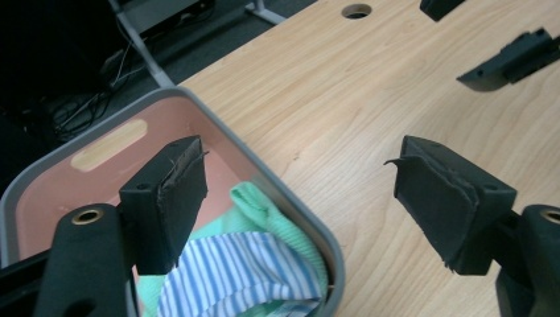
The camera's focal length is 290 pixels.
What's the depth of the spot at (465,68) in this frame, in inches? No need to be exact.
14
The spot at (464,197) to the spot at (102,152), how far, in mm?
326
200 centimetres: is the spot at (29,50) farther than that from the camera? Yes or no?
No
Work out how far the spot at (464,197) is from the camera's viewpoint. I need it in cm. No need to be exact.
7
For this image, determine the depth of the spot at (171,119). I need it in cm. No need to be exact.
32
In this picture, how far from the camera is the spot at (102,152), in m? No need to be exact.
0.30
